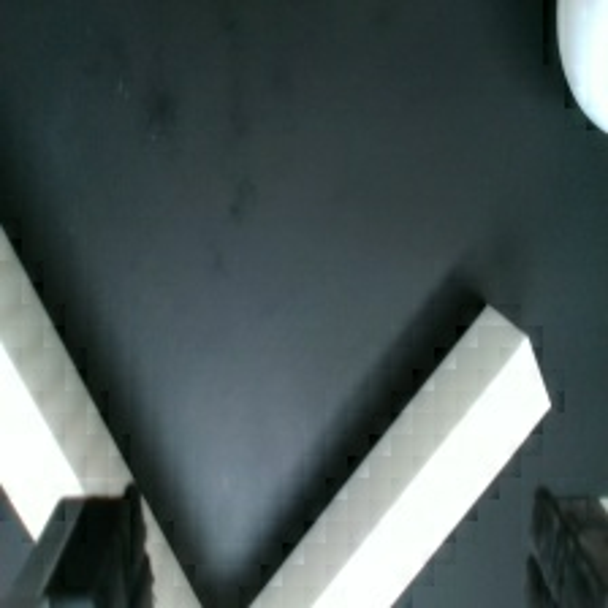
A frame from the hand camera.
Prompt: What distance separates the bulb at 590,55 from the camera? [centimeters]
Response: 15

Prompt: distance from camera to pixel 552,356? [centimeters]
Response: 20

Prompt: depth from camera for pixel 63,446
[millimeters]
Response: 151

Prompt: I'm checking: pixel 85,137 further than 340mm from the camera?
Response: no

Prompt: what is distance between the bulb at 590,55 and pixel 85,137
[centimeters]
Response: 18

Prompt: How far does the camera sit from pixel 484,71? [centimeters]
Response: 18

